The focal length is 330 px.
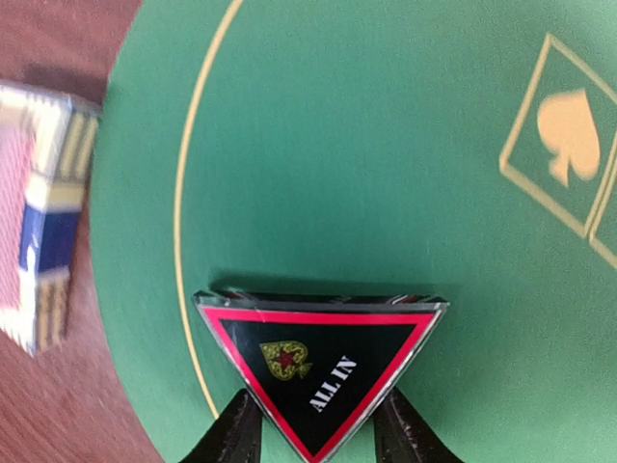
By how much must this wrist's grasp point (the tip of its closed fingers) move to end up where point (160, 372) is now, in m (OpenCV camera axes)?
(-0.054, -0.005, 0.005)

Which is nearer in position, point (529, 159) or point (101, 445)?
point (529, 159)

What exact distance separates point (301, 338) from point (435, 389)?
5.0cm

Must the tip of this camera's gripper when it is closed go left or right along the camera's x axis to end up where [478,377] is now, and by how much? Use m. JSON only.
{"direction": "right", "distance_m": 0.053}

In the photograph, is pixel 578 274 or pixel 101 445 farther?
pixel 101 445

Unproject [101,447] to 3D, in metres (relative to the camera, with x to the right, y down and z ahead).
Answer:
(-0.099, 0.101, 0.106)

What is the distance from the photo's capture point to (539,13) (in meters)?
0.079

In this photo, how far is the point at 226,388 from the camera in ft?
0.315

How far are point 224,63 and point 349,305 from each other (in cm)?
7.8

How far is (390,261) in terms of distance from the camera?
0.089m

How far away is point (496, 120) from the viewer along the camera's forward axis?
8.4 centimetres

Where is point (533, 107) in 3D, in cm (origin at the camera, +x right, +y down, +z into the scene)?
(7.0, -3.9, 8.2)

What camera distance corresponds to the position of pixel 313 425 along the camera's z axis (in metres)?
0.082

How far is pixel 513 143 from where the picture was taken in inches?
3.31

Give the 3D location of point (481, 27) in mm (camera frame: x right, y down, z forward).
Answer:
(54, -64, 81)

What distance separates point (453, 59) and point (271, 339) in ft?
0.313

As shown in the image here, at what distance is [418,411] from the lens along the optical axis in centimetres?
9.3

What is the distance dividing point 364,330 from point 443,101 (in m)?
0.067

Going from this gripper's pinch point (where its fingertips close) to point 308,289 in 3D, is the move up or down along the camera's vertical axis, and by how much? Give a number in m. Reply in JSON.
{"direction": "up", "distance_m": 0.037}

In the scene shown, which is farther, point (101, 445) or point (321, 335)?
point (101, 445)

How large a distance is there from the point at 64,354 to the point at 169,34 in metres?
0.131

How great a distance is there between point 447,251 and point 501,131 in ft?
0.131

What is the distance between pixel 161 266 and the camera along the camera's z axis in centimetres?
9.4

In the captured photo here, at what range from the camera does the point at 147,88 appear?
89mm

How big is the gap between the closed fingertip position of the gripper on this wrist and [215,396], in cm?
3.5
